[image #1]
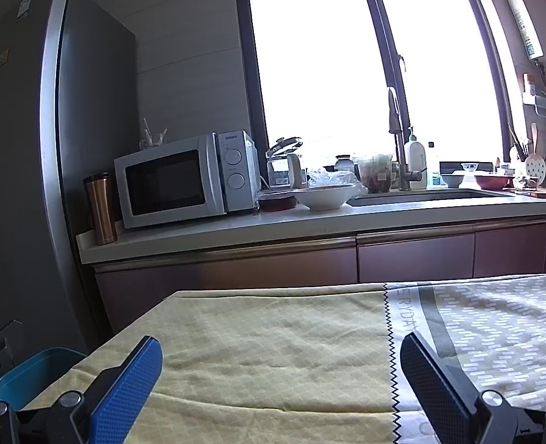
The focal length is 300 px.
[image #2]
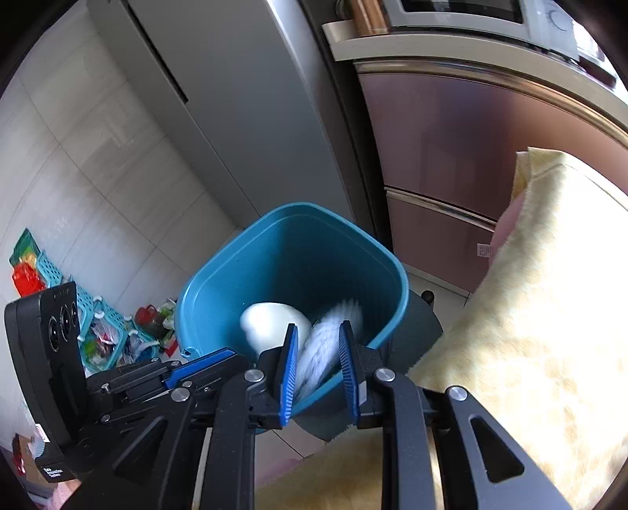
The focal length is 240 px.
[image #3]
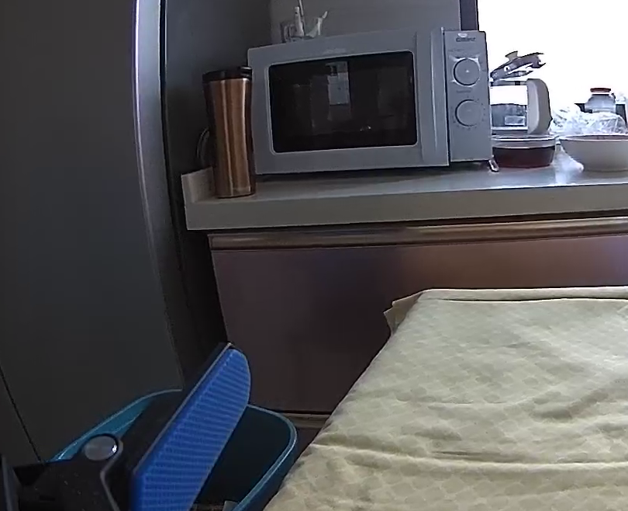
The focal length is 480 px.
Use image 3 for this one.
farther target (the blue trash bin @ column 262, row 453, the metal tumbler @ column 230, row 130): The metal tumbler.
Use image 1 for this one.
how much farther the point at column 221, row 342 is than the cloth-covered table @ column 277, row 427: 14 cm.
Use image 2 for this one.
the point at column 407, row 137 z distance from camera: 39 cm.
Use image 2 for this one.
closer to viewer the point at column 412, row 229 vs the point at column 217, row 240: The point at column 412, row 229.
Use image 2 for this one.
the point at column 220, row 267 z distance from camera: 26 cm.
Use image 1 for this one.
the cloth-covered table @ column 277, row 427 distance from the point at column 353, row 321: 19 cm.
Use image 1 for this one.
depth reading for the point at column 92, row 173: 83 cm.
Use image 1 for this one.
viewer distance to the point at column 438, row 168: 114 cm.
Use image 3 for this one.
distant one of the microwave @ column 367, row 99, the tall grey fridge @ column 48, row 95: The microwave.
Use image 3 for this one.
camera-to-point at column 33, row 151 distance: 68 cm.
